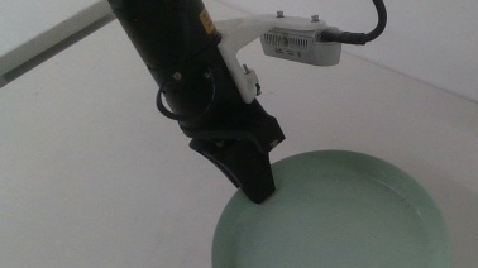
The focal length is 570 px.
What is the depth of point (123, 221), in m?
0.553
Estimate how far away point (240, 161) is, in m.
0.441
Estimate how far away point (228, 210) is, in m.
0.472
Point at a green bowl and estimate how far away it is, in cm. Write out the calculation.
Position in the image: (335, 257)
Endpoints: (213, 256), (449, 256)
Size in the image = 449 - 213 = 236 px
Physical size ≈ 18.6 cm
Distance from the camera = focal length * physical size / size in the image = 570 * 18.6 / 236 = 44.9 cm
